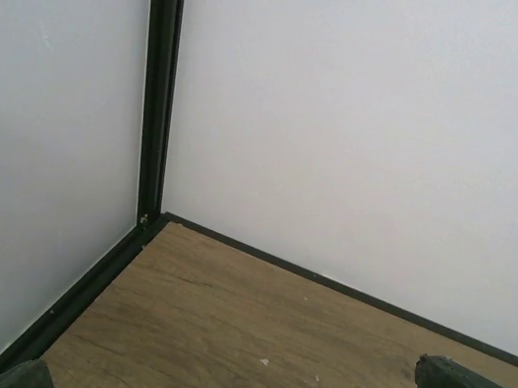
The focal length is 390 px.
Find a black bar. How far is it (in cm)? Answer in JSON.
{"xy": [154, 163], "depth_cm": 58.5}
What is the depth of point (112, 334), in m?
0.436
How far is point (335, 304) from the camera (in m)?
0.541
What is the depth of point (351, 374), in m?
0.457
